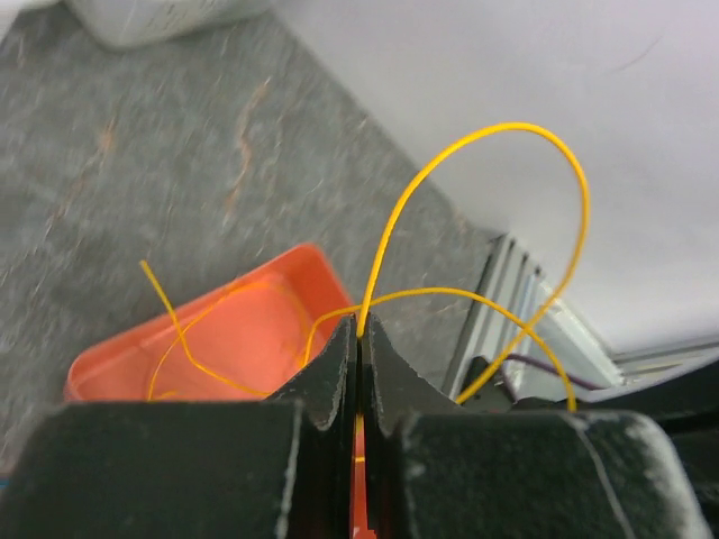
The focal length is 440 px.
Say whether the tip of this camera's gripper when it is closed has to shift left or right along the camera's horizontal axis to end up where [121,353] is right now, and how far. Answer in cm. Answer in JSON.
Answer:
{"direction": "left", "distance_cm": 15.5}

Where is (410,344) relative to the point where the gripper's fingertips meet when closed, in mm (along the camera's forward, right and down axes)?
(295, 47, 55)

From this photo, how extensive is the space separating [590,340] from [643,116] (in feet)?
1.113

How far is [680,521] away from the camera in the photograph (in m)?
0.029

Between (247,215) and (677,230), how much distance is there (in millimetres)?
492

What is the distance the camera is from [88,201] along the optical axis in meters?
0.306

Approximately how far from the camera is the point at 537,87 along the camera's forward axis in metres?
0.472

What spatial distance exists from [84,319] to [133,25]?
0.730 ft

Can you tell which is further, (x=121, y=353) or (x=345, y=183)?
(x=345, y=183)

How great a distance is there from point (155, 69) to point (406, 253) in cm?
29.5

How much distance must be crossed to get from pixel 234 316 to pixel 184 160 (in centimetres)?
13.7

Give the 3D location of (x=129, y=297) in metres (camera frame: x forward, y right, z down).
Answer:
(0.302, -0.163, 0.018)

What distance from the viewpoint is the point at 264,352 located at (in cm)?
34.5

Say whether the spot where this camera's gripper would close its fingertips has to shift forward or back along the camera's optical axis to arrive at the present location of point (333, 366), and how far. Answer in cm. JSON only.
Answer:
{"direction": "back", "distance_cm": 5.2}

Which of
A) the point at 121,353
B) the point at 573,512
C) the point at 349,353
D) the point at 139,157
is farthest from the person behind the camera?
the point at 139,157

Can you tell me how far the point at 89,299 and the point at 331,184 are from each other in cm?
24.7

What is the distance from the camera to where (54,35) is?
1.086ft

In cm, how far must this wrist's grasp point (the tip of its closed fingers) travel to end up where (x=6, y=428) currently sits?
22.8

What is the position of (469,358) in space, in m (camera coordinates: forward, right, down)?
(0.488, 0.114, 0.097)

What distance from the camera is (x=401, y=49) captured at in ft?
1.646

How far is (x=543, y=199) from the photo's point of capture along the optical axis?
1.842ft

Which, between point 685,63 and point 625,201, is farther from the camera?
point 625,201

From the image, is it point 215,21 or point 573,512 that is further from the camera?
point 215,21

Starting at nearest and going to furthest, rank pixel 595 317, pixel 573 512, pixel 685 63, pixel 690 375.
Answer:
pixel 573 512 → pixel 690 375 → pixel 685 63 → pixel 595 317

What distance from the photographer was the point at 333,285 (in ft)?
1.121

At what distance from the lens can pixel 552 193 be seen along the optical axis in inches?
21.71

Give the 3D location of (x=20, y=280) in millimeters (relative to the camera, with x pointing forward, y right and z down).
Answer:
(267, -212, 6)
